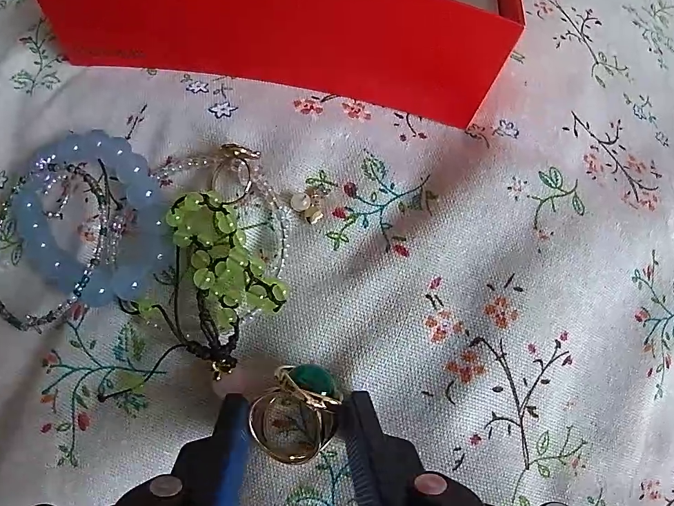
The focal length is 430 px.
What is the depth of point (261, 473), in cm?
11.6
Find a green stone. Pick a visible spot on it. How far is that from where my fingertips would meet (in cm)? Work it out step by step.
Where the fingertips would meet: pixel (302, 414), depth ≈ 12.9 cm
Green stone: pixel (310, 377), depth ≈ 11.9 cm
Forward = object depth − fingertip depth = 11.9 − 12.9 = -1.0 cm
Right of the fingertips ≈ 0.2 cm
Down from the fingertips ≈ -1.4 cm
Total distance = √(forward² + right² + down²) = √((-1.0)² + 0.2² + (-1.4)²) = 1.7 cm
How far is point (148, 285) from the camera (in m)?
0.129
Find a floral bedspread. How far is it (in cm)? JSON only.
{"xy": [593, 295], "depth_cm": 12.3}
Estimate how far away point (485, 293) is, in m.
0.124
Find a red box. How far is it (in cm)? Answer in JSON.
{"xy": [371, 40], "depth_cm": 11.7}
